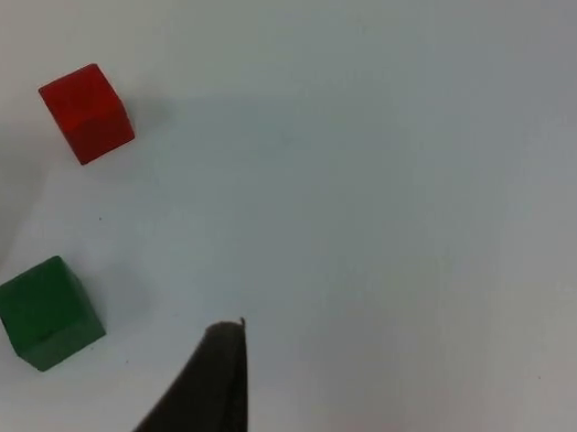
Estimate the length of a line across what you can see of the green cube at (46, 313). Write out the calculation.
Physical span ≈ 6.7 cm
Opposite edges: (23, 272), (70, 356)
Span in pixels = √((70 − 23)² + (356 − 272)²) = 96 px
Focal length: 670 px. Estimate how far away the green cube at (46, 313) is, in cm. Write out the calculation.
Depth = focal length × physical span ÷ span in pixels = 670 × 6.7 ÷ 96 = 46.8 cm
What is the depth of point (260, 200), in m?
0.52
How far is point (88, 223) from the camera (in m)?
0.52
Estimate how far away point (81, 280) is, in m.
0.49
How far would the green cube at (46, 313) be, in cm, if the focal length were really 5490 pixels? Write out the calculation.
Depth = focal length × physical span ÷ span in pixels = 5490 × 6.7 ÷ 96 = 383.2 cm
